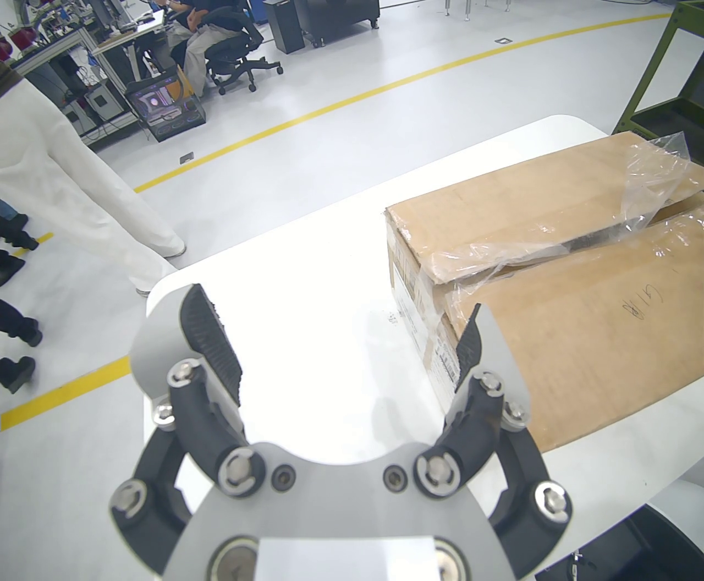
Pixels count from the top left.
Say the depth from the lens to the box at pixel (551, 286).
201 millimetres, roughly.

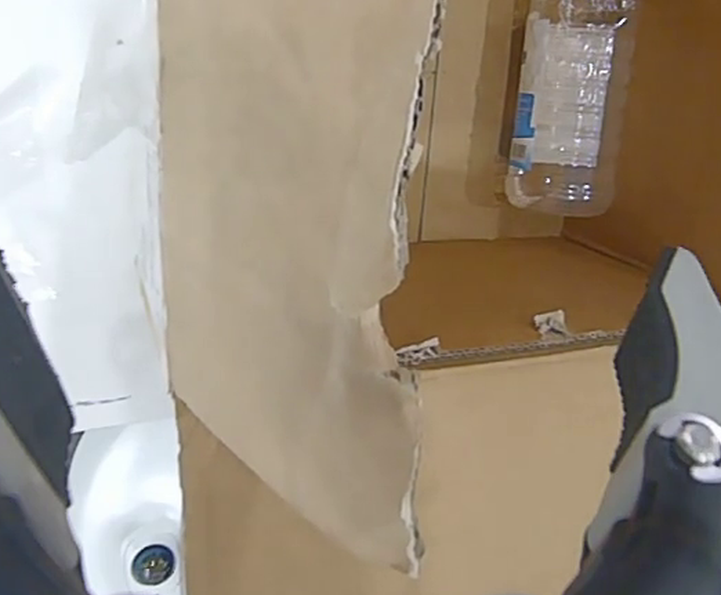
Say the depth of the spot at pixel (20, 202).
345 millimetres, roughly.

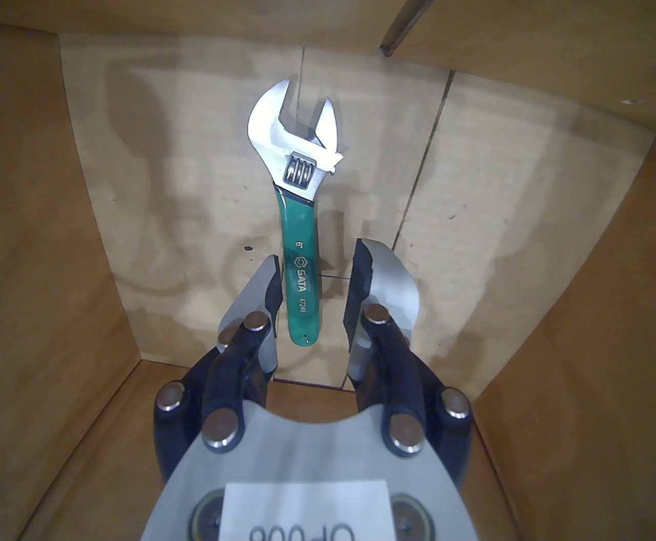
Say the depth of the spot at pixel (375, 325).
85 millimetres, roughly.

